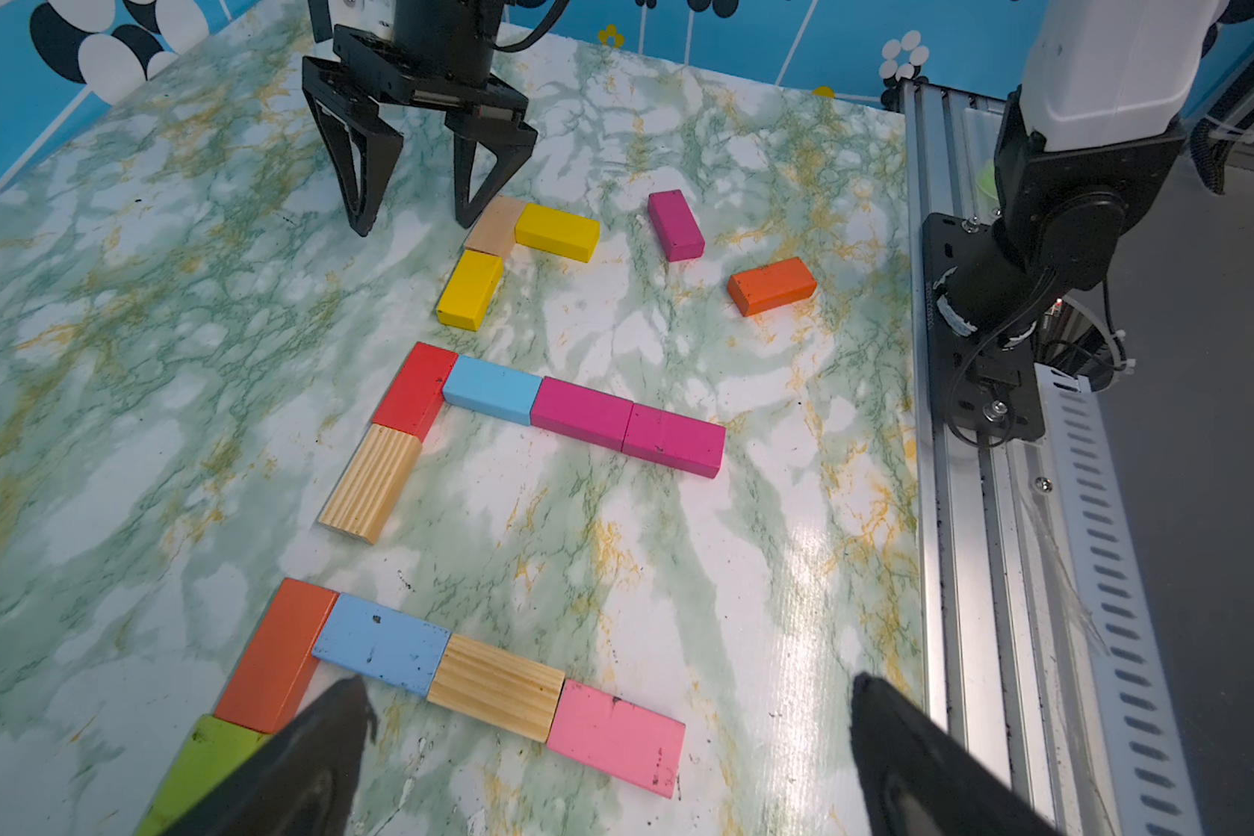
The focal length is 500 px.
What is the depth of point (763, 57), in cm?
58.7
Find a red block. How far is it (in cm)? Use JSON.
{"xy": [408, 409], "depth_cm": 30.8}
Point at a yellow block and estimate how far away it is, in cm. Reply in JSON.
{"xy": [553, 231], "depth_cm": 38.8}
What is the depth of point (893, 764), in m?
0.081
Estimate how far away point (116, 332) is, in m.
0.338
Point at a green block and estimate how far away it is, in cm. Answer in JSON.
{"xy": [219, 745], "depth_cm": 22.2}
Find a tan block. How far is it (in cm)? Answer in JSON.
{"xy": [364, 499], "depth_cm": 27.9}
